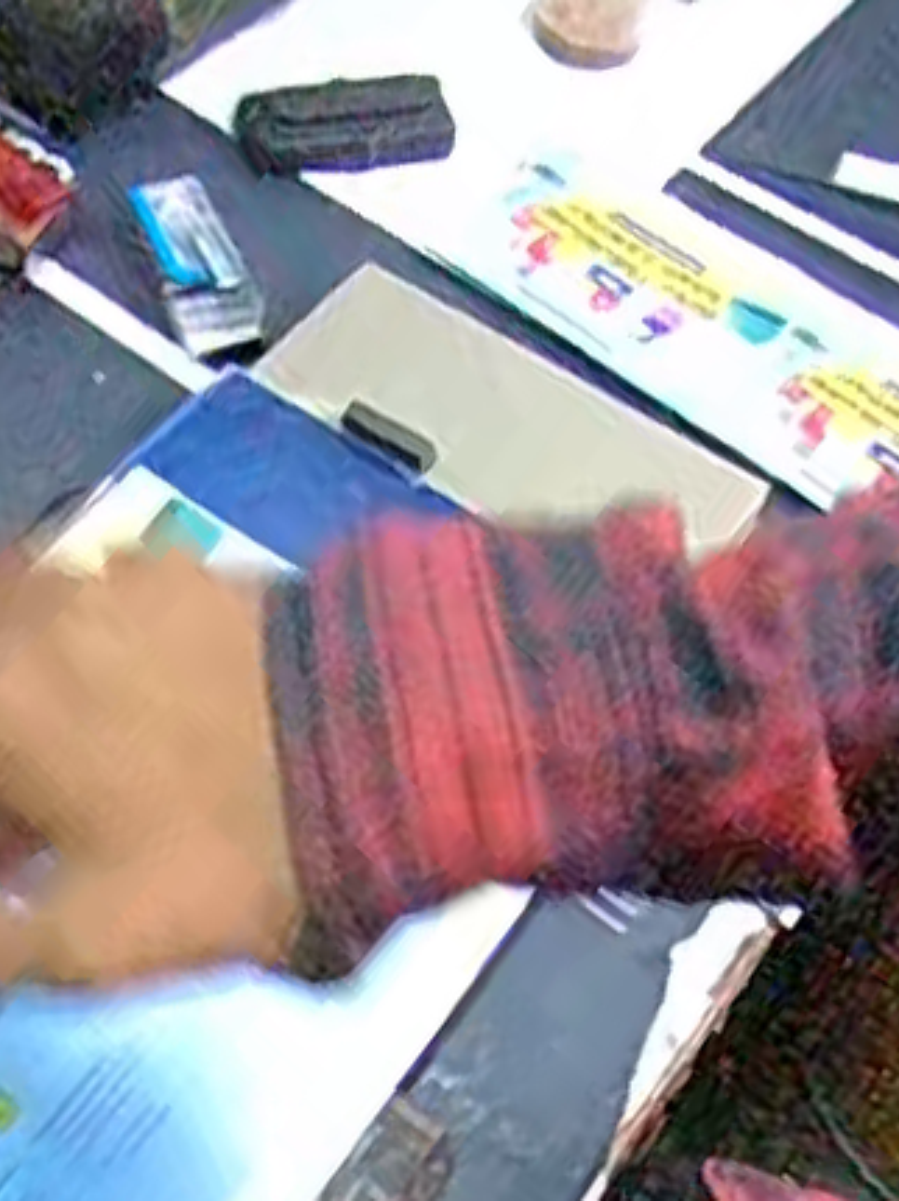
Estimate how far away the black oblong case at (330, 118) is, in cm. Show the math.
Opposite edges: (232, 134), (453, 117)
True span ~ 10.7 cm
Span in pixels = sqrt((453 - 232)**2 + (134 - 117)**2) = 222 px
Focal length ~ 1600 px
Depth = focal length * true span / span in pixels = 1600 * 10.7 / 222 = 77.1 cm
